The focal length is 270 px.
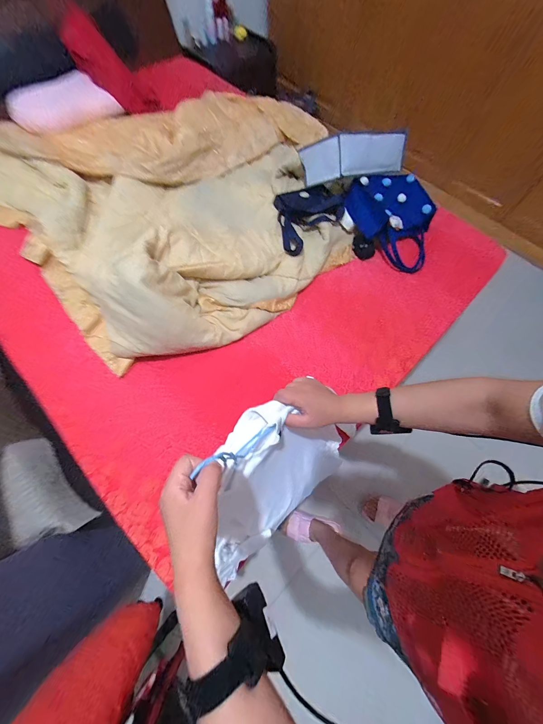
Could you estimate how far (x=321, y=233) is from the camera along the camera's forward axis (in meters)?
0.978

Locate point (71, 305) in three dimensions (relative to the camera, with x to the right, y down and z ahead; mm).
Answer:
(-651, -184, 869)

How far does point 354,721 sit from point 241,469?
862 mm

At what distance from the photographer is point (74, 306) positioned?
866 mm

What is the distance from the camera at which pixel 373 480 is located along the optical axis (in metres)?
1.136

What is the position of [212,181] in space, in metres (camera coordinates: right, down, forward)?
(-0.242, -0.744, 1.101)

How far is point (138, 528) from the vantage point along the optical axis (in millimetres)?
621

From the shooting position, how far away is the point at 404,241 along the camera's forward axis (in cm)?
101.8

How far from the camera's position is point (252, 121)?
1.196 meters

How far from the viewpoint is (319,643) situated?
83.8 centimetres

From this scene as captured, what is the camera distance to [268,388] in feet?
2.559

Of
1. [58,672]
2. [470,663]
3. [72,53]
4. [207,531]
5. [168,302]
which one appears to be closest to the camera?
[207,531]

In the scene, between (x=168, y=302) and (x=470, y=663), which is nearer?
(x=470, y=663)

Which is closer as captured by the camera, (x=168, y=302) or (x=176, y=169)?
(x=168, y=302)

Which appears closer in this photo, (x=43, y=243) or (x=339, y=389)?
(x=339, y=389)

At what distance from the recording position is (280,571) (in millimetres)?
963

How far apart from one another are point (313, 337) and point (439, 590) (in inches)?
24.68

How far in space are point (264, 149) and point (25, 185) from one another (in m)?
1.002

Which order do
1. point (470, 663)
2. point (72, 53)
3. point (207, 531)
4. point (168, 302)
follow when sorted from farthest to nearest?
point (72, 53) → point (168, 302) → point (470, 663) → point (207, 531)

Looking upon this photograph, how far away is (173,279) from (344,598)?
3.969 ft

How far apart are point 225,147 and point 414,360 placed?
115.0 cm

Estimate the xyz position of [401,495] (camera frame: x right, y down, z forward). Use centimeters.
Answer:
(53.4, 54.7, 109.5)

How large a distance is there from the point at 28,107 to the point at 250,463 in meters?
1.850
